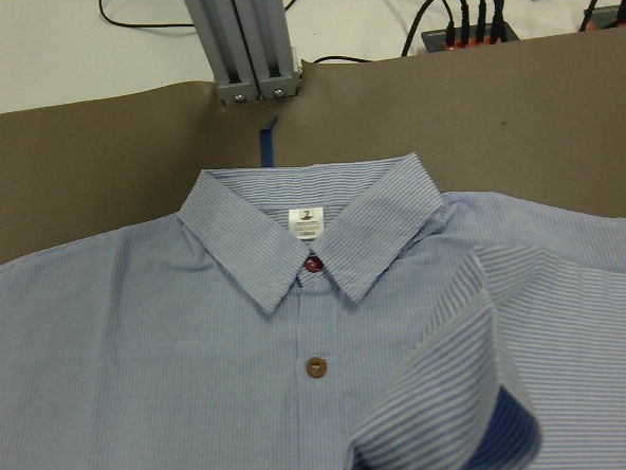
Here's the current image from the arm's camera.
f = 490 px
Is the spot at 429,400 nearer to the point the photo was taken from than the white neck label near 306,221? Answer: Yes
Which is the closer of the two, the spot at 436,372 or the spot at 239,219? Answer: The spot at 436,372
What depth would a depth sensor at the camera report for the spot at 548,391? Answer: 0.295 m
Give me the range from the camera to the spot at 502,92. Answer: 0.388 m
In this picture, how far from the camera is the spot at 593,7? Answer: 0.506 m
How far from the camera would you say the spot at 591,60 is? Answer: 0.392 m
